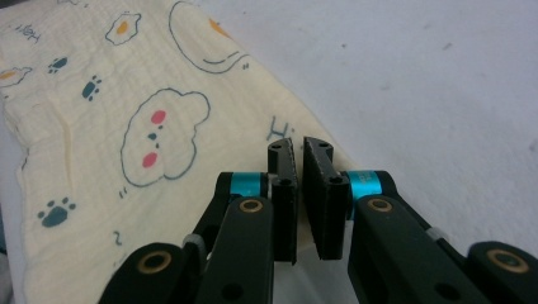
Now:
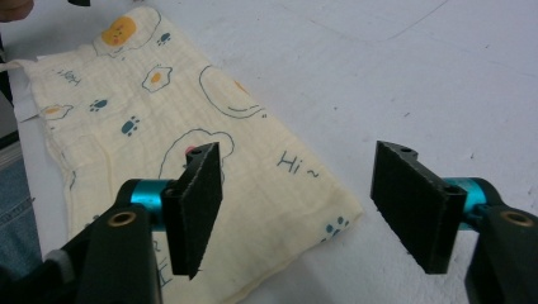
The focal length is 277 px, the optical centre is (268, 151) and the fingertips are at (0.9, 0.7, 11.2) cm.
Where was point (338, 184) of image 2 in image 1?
[341, 156]
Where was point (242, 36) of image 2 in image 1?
out of view
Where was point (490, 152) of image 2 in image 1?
out of view
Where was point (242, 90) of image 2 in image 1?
[221, 33]
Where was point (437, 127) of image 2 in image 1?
[493, 61]
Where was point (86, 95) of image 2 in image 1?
[46, 54]
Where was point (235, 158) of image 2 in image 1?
[211, 126]
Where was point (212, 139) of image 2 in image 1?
[184, 101]
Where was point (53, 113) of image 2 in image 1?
[8, 78]
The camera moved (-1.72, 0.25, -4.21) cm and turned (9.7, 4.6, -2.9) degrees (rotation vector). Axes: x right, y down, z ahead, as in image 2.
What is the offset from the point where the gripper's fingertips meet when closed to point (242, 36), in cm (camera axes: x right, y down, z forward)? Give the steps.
In image 1: out of view, so can't triangulate
Estimated depth ≈ 25.7 cm
Right of the camera = (x − centre x) × depth ÷ focal length = (242 − 268) × 25.7 ÷ 277 = -2.4 cm
Down from the camera = (y − centre y) × depth ÷ focal length = (36 − 151) × 25.7 ÷ 277 = -10.7 cm
Offset = (right, down, depth) − fingertips = (-2.4, -10.7, 25.7) − (0.9, 0.7, 11.2) = (-3.3, -11.4, 14.5) cm
Between the fingers? no
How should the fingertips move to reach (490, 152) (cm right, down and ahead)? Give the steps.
In image 1: out of view, so can't triangulate
Estimated depth ≈ 14.7 cm
Right of the camera = (x − centre x) × depth ÷ focal length = (490 − 268) × 14.7 ÷ 277 = 11.8 cm
Down from the camera = (y − centre y) × depth ÷ focal length = (152 − 151) × 14.7 ÷ 277 = 0.1 cm
Offset = (right, down, depth) − fingertips = (11.8, 0.1, 14.7) − (0.9, 0.7, 11.2) = (10.9, -0.6, 3.5) cm
Between the fingers? no
